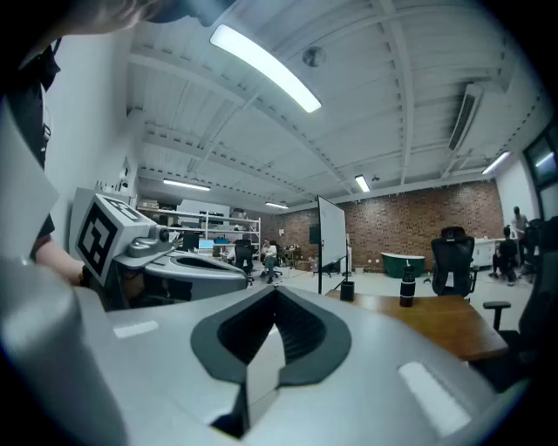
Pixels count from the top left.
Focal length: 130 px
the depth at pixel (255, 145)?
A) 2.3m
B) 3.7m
A
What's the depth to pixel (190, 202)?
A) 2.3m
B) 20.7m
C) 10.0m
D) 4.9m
D
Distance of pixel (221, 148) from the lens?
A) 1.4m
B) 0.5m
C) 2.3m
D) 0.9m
C
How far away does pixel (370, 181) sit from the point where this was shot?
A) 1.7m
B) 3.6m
B
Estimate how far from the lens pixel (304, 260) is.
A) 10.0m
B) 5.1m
B
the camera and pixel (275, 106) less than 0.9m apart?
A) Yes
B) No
B
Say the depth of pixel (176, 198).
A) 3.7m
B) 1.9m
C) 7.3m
A
